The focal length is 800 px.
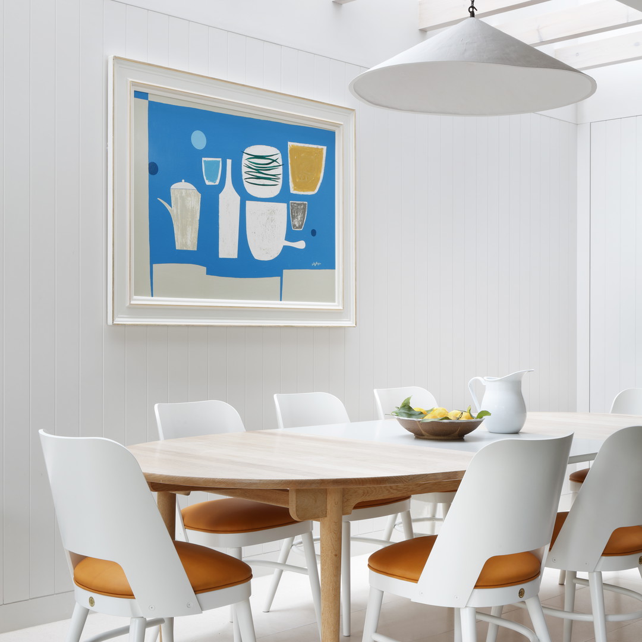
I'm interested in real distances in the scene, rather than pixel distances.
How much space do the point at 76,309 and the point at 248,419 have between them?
3.17 feet

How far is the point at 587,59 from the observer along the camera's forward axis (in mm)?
4883

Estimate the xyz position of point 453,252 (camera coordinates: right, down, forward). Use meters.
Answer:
(0.77, -0.40, 4.60)

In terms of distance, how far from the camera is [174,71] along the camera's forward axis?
11.2 feet

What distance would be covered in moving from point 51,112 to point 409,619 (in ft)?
7.92

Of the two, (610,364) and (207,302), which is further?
(610,364)

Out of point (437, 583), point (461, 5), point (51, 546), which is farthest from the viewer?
point (461, 5)

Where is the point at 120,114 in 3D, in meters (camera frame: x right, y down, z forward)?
(-0.82, -0.85, 3.26)

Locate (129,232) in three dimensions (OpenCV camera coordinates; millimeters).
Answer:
(-788, -367, 3283)

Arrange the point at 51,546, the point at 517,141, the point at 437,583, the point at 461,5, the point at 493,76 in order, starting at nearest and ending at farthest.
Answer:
the point at 437,583
the point at 493,76
the point at 51,546
the point at 461,5
the point at 517,141

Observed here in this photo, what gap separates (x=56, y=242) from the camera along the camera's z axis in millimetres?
3117

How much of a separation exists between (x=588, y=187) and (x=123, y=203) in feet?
11.1

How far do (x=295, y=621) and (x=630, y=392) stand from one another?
1942mm

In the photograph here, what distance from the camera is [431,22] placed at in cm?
442

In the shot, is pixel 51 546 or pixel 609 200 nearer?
pixel 51 546

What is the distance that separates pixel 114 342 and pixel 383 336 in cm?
152

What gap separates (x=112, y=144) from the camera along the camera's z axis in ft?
10.6

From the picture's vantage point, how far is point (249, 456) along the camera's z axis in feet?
7.36

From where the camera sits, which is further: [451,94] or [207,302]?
[207,302]

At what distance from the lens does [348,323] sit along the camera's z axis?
4012 millimetres

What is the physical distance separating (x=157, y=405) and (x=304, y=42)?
2068mm

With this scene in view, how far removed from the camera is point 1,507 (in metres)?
2.97

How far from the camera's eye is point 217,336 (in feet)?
11.7
